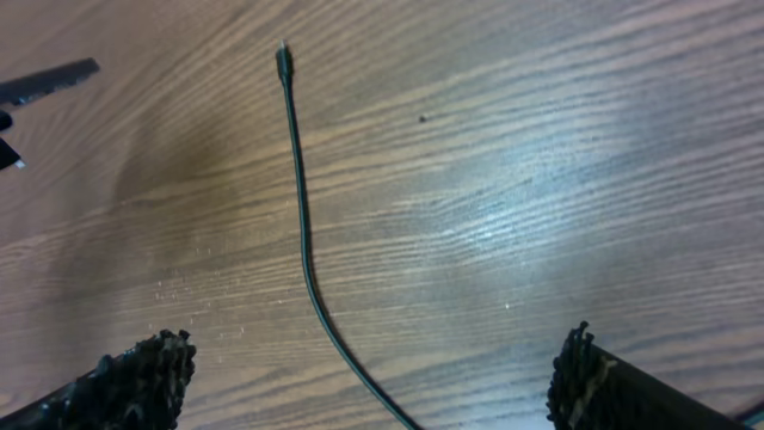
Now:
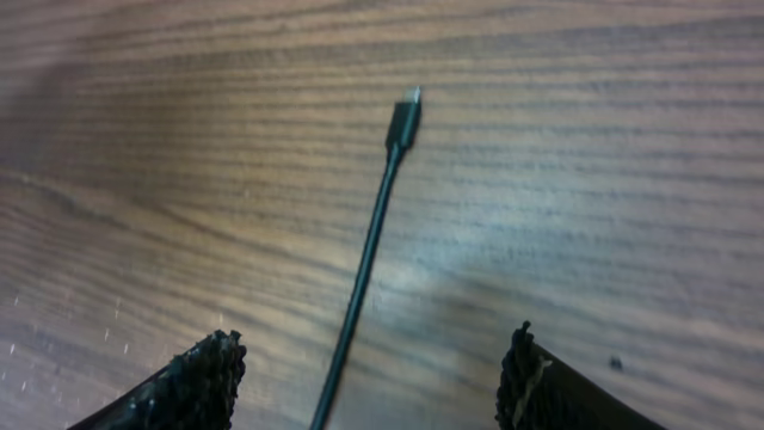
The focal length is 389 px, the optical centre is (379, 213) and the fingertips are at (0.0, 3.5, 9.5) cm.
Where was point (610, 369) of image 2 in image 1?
[420, 123]
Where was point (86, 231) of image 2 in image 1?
[163, 209]
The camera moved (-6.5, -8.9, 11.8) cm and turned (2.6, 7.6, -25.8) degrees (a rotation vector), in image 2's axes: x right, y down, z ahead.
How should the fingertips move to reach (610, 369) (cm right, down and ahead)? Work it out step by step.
Match in image 1: (420, 123)
Lens distortion: small
With the camera's turn undone = (420, 123) rotated by (-2.6, -7.6, 25.8) degrees = (400, 157)
Disparity in y = 157 - 369 = -212 px
Pixels from centre = 157 - 213 = -56 px
Depth = (focal length * move down - pixels from centre * move ahead) / disparity = (389 * (-8.9) - (-56) * 11.8) / (-212) = (-3462.1 - (-660.8)) / (-212) = -2801.3 / (-212) = 13.2 cm
Right of the camera ≈ 8.0 cm
Down from the camera ≈ 5.4 cm
Offset = (right, down, depth) - fingertips = (8.0, 5.4, 13.2) - (0.0, 3.5, 9.5) = (8.0, 1.9, 3.7) cm
Would the fingertips close on that exact spot? no
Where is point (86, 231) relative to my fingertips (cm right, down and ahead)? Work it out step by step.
Match in image 1: (163, 209)
Lens distortion: small
With the camera's turn undone = (163, 209) rotated by (-2.6, -7.6, 25.8) degrees = (115, 113)
Disparity in y = 113 - 231 = -118 px
Pixels from centre = 113 - 213 = -100 px
Depth = (focal length * move down - pixels from centre * move ahead) / disparity = (389 * (-8.9) - (-100) * 11.8) / (-118) = (-3462.1 - (-1180)) / (-118) = -2282.1 / (-118) = 19.3 cm
Right of the camera ≈ -14.7 cm
Down from the camera ≈ 0.9 cm
Offset = (right, down, depth) - fingertips = (-14.7, 0.9, 19.3) - (0.0, 3.5, 9.5) = (-14.7, -2.6, 9.8) cm
Would the fingertips close on that exact spot? no
